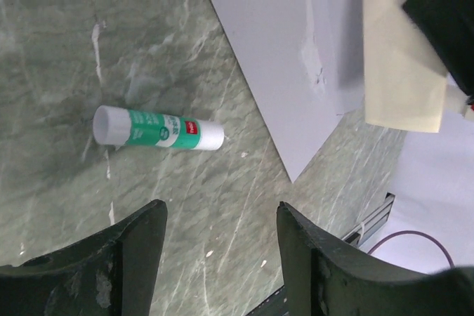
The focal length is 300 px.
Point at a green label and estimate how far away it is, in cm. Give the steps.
Pixel: (160, 130)
Endpoints: (162, 146), (165, 115)
Size in the image = √((165 − 162)² + (146 − 115)²) = 31 px
Physical size ≈ 1.8 cm
Depth = focal length × physical size / size in the image = 300 × 1.8 / 31 = 17.4 cm
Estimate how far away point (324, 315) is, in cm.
7.3
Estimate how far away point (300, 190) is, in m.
0.359
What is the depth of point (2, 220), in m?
0.146
